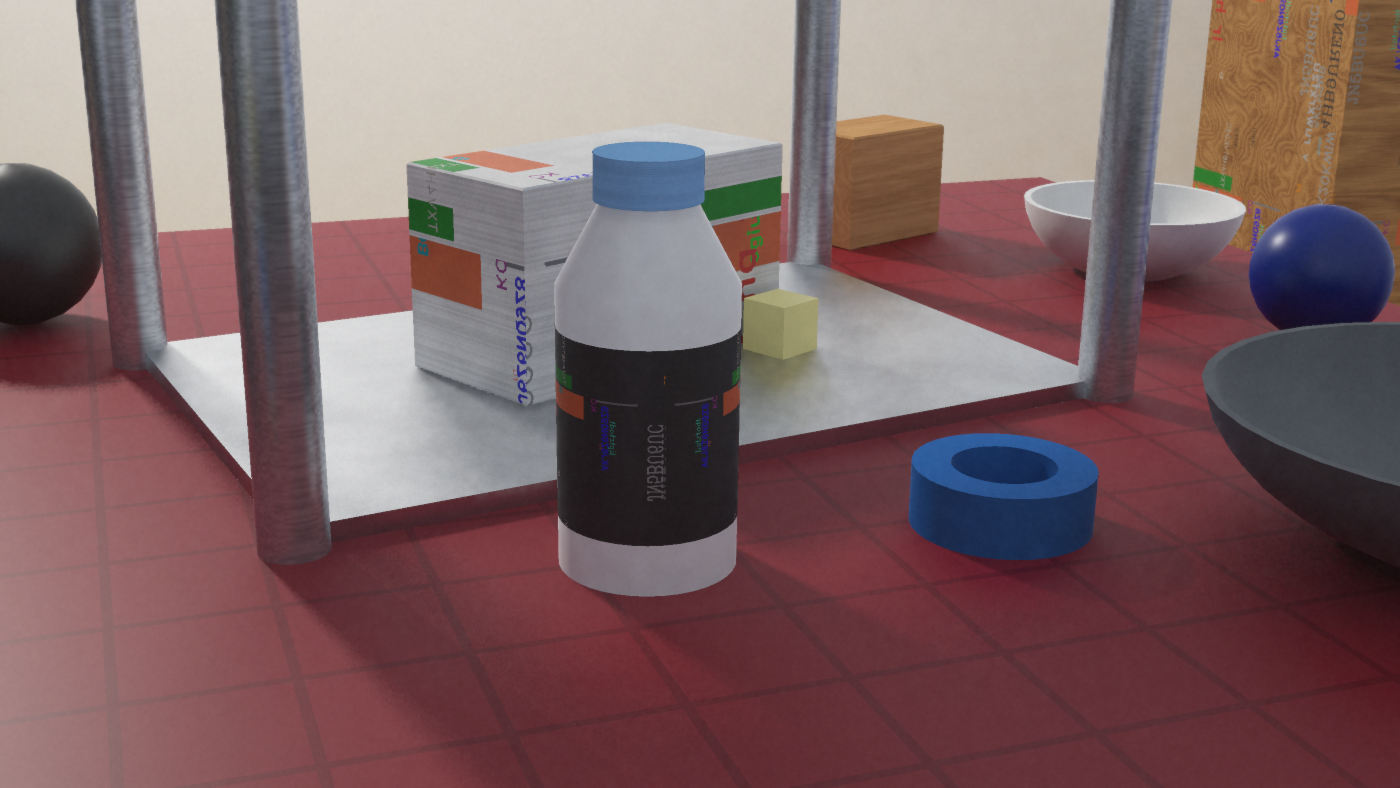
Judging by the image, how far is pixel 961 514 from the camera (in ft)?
1.600

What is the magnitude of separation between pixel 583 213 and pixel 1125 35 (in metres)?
0.198

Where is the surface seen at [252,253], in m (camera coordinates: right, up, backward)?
(-0.120, 0.038, -0.449)

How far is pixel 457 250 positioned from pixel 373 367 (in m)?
0.064

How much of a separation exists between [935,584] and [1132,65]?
219 millimetres

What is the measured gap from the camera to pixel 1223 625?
448 millimetres

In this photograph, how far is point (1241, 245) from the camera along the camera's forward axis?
104.89 inches

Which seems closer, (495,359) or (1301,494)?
(1301,494)

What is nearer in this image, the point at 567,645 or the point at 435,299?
the point at 567,645

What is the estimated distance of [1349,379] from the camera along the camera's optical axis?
56.8 cm

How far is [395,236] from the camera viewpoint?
86.3 cm

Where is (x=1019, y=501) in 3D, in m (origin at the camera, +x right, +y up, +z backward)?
(0.091, -0.031, -0.481)

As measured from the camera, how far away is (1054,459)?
0.512 meters

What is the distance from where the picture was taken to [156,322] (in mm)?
646

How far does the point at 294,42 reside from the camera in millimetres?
439

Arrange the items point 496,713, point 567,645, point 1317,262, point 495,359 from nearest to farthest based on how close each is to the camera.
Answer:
point 496,713 < point 567,645 < point 495,359 < point 1317,262

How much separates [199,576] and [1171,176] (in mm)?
2825
